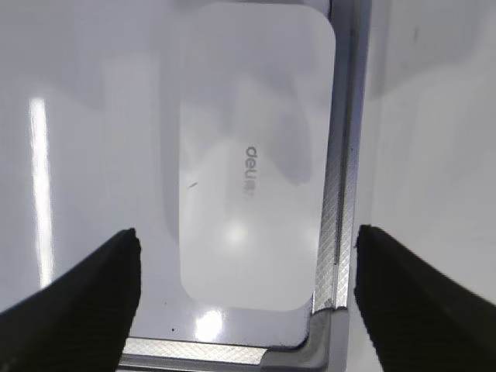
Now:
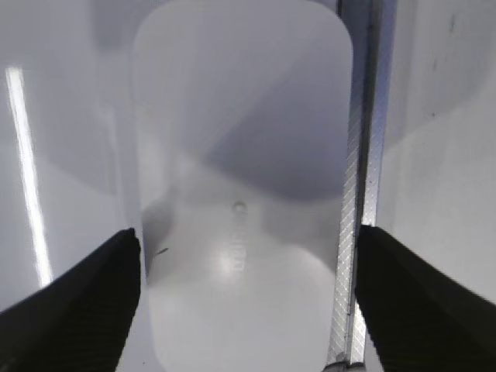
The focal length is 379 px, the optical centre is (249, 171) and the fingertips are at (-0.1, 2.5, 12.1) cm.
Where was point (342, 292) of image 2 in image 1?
[330, 244]
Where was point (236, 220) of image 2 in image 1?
[248, 160]
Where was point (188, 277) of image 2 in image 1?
[211, 210]
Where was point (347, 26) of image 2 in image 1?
[334, 29]
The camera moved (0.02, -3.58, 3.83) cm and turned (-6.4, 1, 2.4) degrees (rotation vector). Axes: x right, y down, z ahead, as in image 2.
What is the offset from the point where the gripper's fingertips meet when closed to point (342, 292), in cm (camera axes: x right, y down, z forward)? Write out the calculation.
Same point in image 1: (330, 244)
Lens distortion: small
Corrected for the turn = (330, 244) rotated by (6.4, -1, -2.4) degrees = (324, 197)
Parallax in y = 197 − 292 = -95 px
Pixels from centre = 197 − 171 = 26 px
Depth = (focal length × move down − pixels from centre × move ahead) ÷ parallax = (379 × (-3.58) − 26 × 3.83) ÷ (-95) = (-1356.82 − 99.58) ÷ (-95) = -1456.4 ÷ (-95) = 15.3 cm
Right of the camera = (x − centre x) × depth ÷ focal length = (342 − 249) × 15.3 ÷ 379 = 3.8 cm
Down from the camera = (y − centre y) × depth ÷ focal length = (292 − 171) × 15.3 ÷ 379 = 4.9 cm
Offset = (right, down, depth) − fingertips = (3.8, 4.9, 15.3) − (-0.1, 2.5, 12.1) = (3.9, 2.4, 3.2) cm
Is that point where the fingertips would close? no
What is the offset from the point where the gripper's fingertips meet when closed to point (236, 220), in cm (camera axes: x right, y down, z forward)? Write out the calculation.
Same point in image 1: (248, 160)
Lens distortion: small
Corrected for the turn = (248, 160) rotated by (6.4, -1, -2.4) degrees = (240, 118)
Parallax in y = 118 − 220 = -102 px
Pixels from centre = 118 − 171 = -53 px
Depth = (focal length × move down − pixels from centre × move ahead) ÷ parallax = (379 × (-3.58) − (-53) × 3.83) ÷ (-102) = (-1356.82 − (-202.99)) ÷ (-102) = -1153.83 ÷ (-102) = 11.3 cm
Right of the camera = (x − centre x) × depth ÷ focal length = (236 − 249) × 11.3 ÷ 379 = -0.4 cm
Down from the camera = (y − centre y) × depth ÷ focal length = (220 − 171) × 11.3 ÷ 379 = 1.5 cm
Offset = (right, down, depth) − fingertips = (-0.4, 1.5, 11.3) − (-0.1, 2.5, 12.1) = (-0.3, -1.0, -0.8) cm
Is that point where the fingertips would close? maybe
